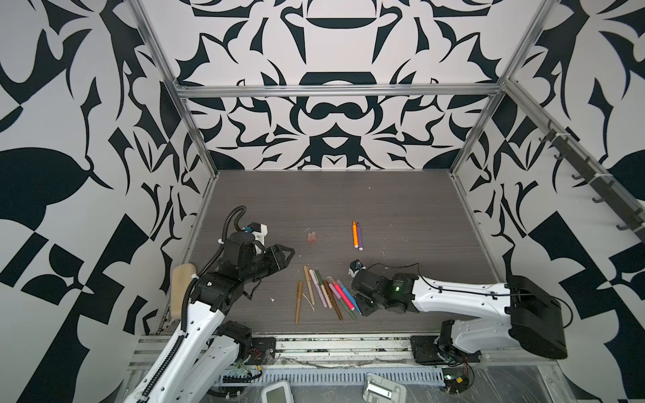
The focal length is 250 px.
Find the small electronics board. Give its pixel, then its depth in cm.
(455, 378), 71.7 cm
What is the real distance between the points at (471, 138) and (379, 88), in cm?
48.4
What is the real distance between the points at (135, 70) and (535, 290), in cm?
114.1
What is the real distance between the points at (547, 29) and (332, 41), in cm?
65.2
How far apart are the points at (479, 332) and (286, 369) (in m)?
0.513
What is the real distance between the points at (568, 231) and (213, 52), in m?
1.203
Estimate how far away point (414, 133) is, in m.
1.129
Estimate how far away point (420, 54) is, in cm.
87.1
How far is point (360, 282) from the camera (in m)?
0.627
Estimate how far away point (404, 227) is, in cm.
103.6
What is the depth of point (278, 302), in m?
0.848
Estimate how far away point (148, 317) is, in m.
0.813
